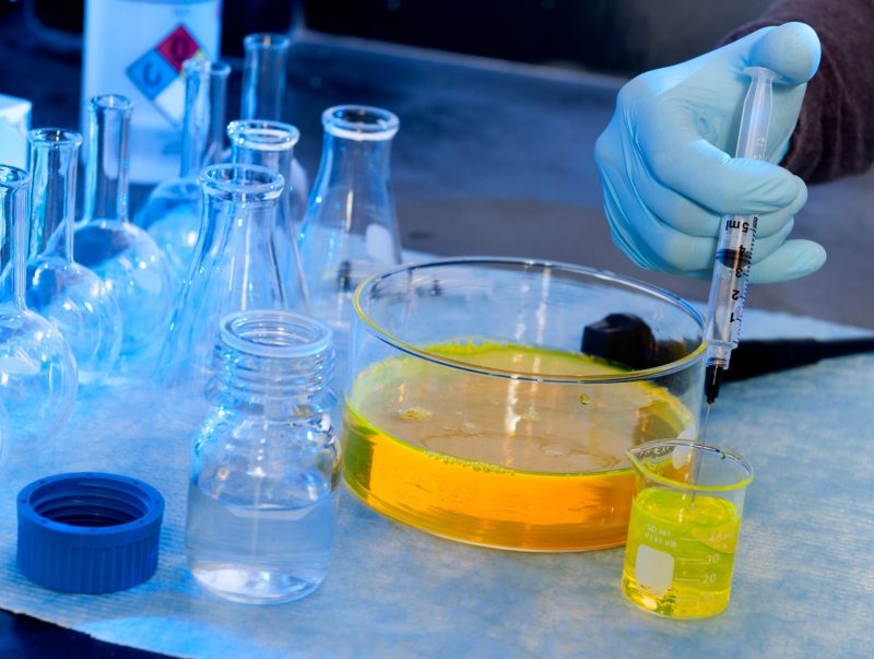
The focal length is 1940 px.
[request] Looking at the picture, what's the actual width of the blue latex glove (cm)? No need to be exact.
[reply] 9 centimeters
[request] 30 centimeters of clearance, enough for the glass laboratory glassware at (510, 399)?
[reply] yes
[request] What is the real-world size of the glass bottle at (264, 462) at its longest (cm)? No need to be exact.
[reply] 11 centimeters
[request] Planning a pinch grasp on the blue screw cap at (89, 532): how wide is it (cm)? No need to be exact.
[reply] 5 centimeters
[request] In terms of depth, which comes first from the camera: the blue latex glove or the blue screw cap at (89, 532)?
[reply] the blue screw cap
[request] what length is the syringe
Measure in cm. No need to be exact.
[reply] 14 centimeters
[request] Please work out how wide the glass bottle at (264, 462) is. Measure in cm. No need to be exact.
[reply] 5 centimeters
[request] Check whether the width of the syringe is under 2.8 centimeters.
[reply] yes
